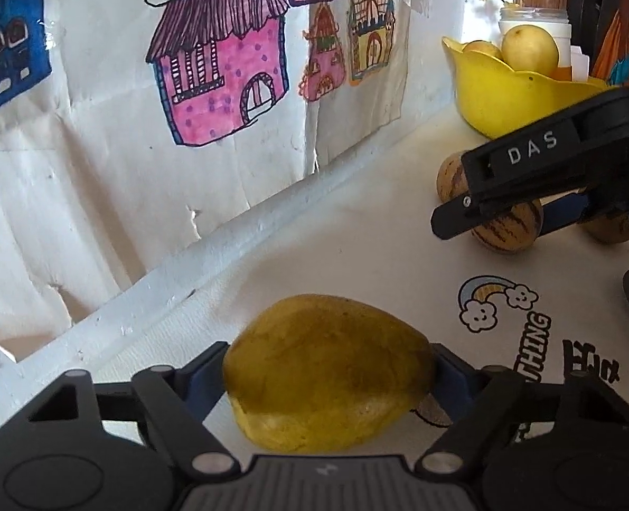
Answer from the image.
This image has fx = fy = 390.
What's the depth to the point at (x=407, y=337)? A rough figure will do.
5 in
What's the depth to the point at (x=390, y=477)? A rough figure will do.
2 in
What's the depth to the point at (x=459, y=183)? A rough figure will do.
10 in
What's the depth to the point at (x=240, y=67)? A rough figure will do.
6 in
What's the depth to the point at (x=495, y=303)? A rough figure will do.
8 in
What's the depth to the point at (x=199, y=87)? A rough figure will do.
6 in
